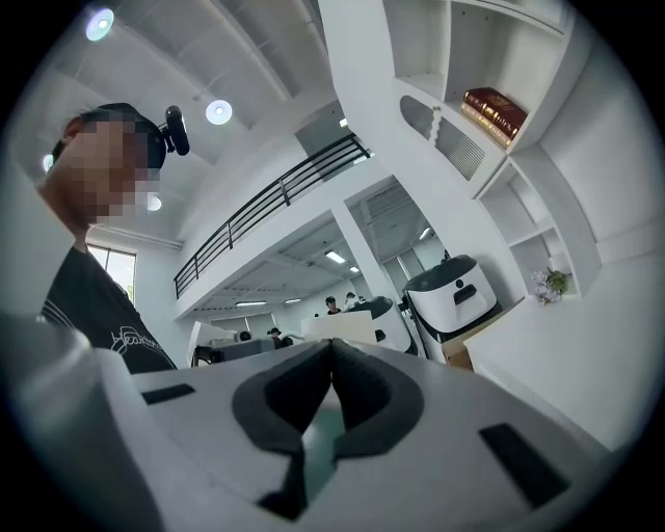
- Which one is closer up, point <318, 142> or point <264, 247>?
= point <264, 247>
- What is the true 3D distance from point <238, 293> to point <318, 142> (m)? Digits only.
= 4.18
- Distance of point <251, 221> from the lens (m)? Digits only.
= 2.78
